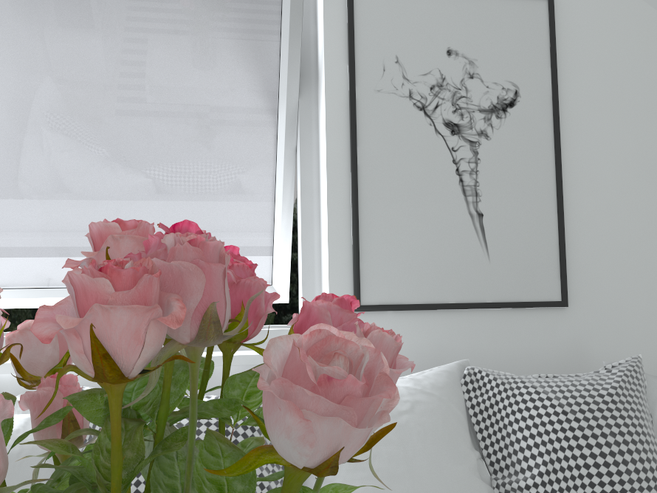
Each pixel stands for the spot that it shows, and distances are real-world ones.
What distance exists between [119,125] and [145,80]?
0.58ft

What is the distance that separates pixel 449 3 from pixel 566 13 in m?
0.43

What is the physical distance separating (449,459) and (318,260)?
0.86m

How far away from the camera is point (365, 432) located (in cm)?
25

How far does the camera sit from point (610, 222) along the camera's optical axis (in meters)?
2.21

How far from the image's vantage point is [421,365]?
2050 millimetres

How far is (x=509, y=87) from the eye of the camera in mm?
2184

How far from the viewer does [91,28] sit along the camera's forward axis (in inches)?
80.6

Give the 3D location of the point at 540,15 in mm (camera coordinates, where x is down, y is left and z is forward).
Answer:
(-784, -722, 2229)

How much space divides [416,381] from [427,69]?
1.04 m

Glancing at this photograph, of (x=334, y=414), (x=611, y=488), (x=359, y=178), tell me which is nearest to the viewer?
(x=334, y=414)

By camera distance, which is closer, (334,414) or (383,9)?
(334,414)

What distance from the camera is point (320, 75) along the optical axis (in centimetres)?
216

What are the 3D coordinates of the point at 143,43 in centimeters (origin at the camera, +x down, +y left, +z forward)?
(-64, 58, 209)

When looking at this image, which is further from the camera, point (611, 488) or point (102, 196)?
point (102, 196)

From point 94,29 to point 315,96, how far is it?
717mm

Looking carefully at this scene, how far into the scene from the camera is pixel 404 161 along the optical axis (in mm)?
2096

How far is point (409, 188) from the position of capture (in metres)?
2.09

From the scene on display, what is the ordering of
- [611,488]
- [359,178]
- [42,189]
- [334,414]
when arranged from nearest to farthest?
[334,414], [611,488], [359,178], [42,189]

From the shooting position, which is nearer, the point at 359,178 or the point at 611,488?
the point at 611,488

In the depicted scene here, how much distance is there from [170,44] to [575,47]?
1359 millimetres

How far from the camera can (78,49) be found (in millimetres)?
2067

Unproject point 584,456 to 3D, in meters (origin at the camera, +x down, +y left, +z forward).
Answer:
(0.49, -0.60, 1.50)
